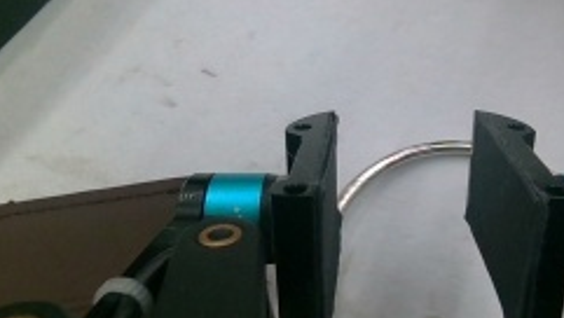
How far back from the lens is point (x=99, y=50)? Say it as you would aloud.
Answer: Sixteen centimetres
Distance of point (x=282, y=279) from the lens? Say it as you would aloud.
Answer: Eight centimetres
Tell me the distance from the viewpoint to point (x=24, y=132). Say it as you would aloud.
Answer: Fifteen centimetres
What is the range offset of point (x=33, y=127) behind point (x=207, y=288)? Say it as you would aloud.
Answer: Eight centimetres
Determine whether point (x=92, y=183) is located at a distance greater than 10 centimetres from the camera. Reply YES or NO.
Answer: YES
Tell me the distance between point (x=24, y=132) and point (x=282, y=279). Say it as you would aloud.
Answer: Ten centimetres
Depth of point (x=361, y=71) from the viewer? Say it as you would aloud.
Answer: Sixteen centimetres
